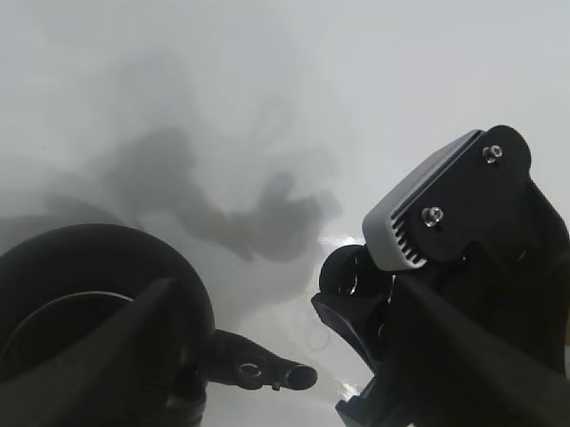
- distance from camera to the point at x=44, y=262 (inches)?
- About 8.2 inches from the camera.
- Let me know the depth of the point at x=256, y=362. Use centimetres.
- Around 23.9 centimetres.
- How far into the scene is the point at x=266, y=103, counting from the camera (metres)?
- 0.337 metres or so.
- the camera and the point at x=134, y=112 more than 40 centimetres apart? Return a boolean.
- False
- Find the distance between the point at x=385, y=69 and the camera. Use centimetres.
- Roughly 38.0 centimetres from the viewpoint.
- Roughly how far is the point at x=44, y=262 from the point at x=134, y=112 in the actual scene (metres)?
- About 0.128 metres.
